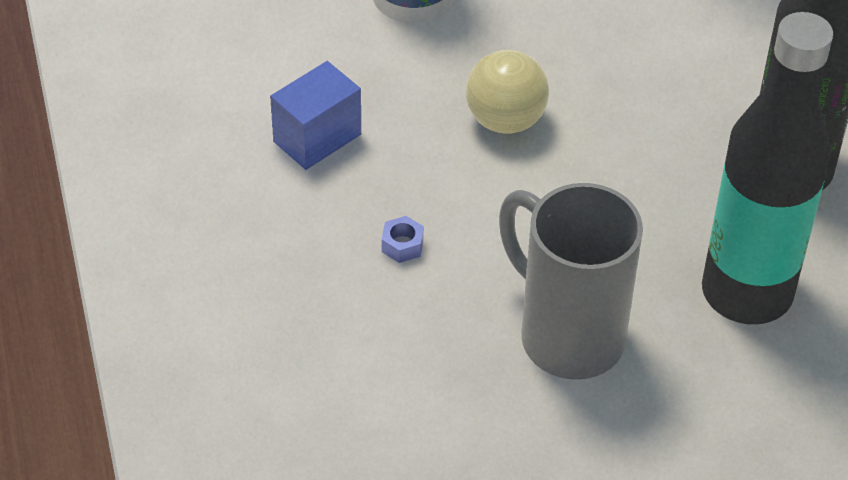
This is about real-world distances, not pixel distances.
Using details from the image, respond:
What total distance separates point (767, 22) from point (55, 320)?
116.4cm

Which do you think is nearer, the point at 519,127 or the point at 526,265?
the point at 526,265

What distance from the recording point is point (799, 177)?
1.152 meters

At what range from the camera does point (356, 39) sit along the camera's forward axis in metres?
1.417

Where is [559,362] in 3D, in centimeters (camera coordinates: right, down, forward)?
(8.3, 7.5, 121.9)

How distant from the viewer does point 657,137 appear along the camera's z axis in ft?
4.464

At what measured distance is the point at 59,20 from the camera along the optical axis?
142.6 centimetres

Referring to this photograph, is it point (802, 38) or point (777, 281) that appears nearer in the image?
point (802, 38)

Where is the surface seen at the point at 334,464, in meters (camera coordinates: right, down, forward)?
(-0.054, 0.135, 1.188)

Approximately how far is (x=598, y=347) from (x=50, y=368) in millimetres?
1218

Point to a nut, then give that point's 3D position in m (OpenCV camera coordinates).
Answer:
(405,230), at (-0.012, -0.006, 1.297)

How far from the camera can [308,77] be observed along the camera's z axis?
132.9 cm

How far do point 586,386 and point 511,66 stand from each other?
232 mm

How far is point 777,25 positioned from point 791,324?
7.46 inches

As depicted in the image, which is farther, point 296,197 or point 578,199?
point 296,197

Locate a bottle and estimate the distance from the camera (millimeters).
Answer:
(772, 182), 1155 millimeters

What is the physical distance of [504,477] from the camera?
118.4 cm

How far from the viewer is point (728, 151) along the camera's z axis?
1177 millimetres

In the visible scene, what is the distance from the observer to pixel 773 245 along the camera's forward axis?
47.14 inches
